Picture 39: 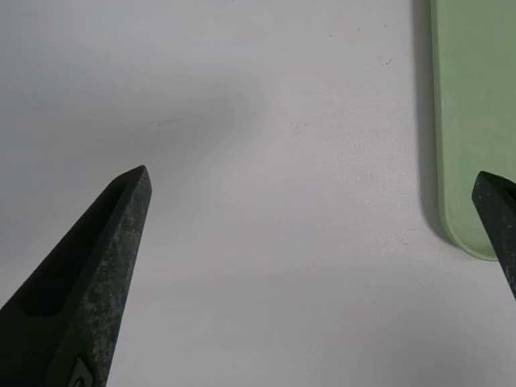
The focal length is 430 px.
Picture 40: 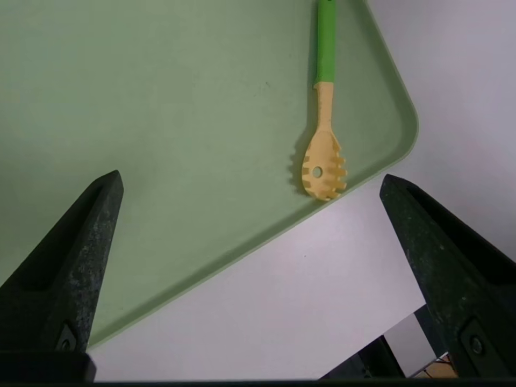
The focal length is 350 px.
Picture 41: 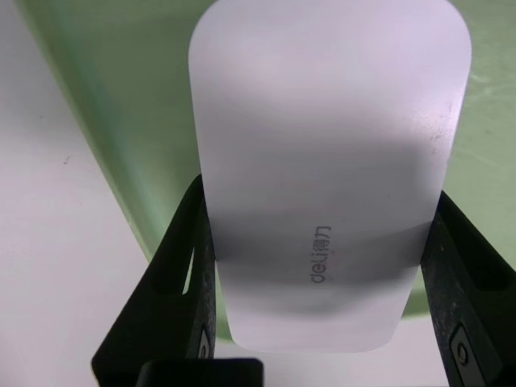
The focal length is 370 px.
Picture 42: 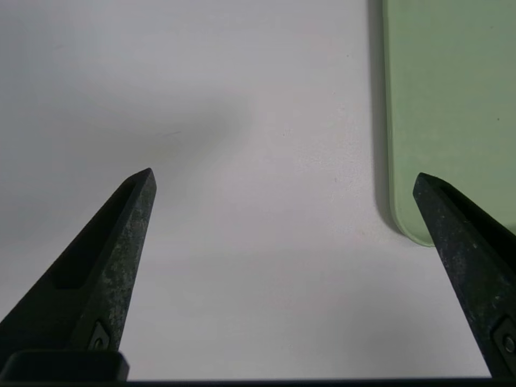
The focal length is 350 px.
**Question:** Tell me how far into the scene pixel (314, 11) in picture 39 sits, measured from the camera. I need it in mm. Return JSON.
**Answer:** {"answer_mm": 238}

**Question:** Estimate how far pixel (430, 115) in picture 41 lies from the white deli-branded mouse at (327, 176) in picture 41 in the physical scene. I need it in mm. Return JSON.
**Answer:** {"answer_mm": 31}

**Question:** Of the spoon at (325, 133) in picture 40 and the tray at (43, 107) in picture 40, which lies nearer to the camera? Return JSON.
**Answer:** {"answer": "tray"}

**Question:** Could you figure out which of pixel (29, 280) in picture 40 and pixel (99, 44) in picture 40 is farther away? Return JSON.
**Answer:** {"answer": "pixel (99, 44) in picture 40"}

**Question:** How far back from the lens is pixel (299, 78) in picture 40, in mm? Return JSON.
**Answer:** {"answer_mm": 306}

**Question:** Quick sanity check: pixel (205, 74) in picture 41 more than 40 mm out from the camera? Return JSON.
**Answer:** {"answer": true}

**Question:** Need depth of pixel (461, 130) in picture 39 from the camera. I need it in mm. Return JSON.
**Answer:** {"answer_mm": 245}

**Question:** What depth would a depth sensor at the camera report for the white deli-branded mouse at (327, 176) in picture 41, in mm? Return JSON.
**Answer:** {"answer_mm": 101}

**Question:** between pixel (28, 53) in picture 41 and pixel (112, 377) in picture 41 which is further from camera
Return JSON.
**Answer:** {"answer": "pixel (28, 53) in picture 41"}

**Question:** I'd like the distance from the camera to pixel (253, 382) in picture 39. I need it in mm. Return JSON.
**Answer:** {"answer_mm": 254}

